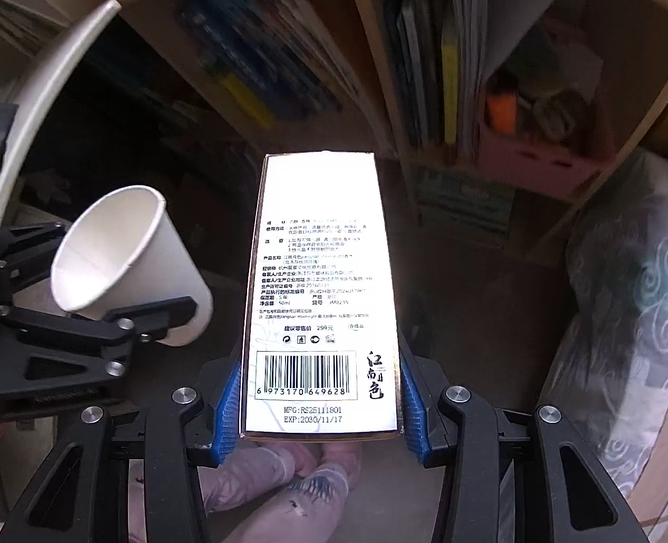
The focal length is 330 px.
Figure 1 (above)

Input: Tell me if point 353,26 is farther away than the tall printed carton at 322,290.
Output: yep
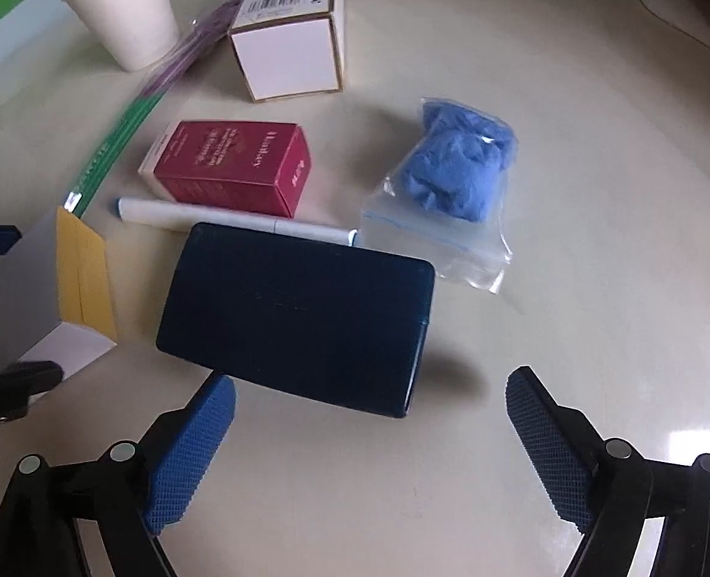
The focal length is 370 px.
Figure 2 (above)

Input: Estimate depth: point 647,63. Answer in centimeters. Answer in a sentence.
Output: It's 15.8 centimeters away.
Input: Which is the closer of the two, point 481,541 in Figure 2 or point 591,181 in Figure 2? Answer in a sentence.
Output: Point 481,541 in Figure 2 is in front.
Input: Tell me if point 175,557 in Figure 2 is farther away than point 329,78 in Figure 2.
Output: nope
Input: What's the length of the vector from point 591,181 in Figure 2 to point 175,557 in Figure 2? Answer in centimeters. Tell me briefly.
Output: approx 22.7 centimeters
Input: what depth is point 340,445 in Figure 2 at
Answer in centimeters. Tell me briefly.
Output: Looks like 11.1 centimeters.
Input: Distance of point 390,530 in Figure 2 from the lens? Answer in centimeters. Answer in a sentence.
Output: Its depth is about 10.0 centimeters.
